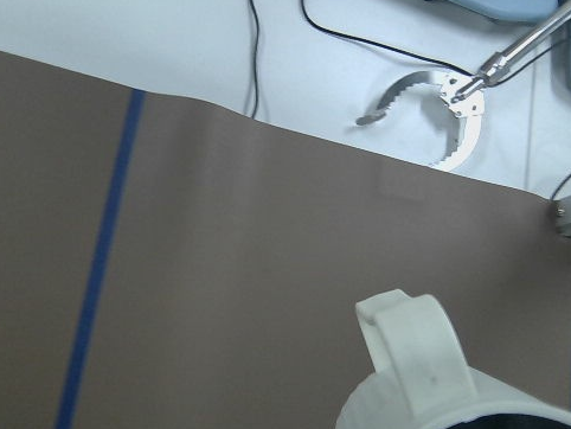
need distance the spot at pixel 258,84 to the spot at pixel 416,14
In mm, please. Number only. 203
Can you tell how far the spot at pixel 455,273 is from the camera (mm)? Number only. 452
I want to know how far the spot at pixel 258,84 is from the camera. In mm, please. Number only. 565
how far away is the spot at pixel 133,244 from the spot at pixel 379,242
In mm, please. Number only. 191
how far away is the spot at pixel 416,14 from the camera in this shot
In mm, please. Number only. 618
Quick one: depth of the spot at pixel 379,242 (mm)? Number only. 444
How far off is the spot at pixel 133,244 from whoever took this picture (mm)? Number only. 405
